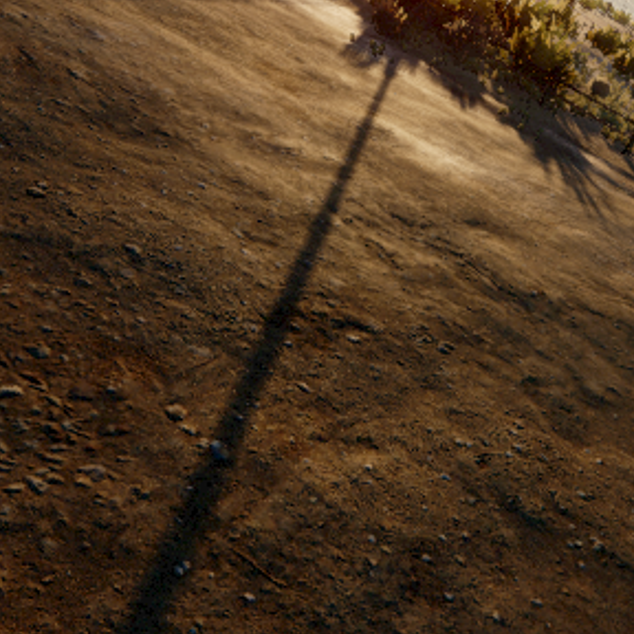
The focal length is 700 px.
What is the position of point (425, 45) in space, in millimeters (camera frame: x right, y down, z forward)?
(2851, -6570, 19423)

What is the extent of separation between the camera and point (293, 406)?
4.72 metres

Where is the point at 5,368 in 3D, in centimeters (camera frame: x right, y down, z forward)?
(-172, 33, 411)

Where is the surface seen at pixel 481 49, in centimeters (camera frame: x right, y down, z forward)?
(430, -658, 1960)

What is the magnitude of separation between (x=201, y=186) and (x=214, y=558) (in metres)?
4.29

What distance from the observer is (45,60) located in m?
7.92

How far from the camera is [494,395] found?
5723 millimetres

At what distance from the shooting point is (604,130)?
19709mm

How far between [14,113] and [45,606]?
501 centimetres

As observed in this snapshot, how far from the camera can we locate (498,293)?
7463mm

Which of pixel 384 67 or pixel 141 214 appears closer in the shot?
pixel 141 214

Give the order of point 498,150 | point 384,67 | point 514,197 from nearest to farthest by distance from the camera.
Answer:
1. point 514,197
2. point 498,150
3. point 384,67

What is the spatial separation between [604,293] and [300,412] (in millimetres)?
5367

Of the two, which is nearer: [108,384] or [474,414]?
[108,384]

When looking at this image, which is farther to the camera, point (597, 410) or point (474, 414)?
point (597, 410)

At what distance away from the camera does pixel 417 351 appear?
232 inches

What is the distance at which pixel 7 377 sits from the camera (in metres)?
4.05

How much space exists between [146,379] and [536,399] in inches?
130

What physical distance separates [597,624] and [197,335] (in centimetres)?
323

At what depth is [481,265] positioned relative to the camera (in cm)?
790

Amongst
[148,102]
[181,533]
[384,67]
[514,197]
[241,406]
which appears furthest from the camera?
[384,67]

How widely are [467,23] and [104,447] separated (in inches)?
722

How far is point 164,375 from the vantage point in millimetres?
4531
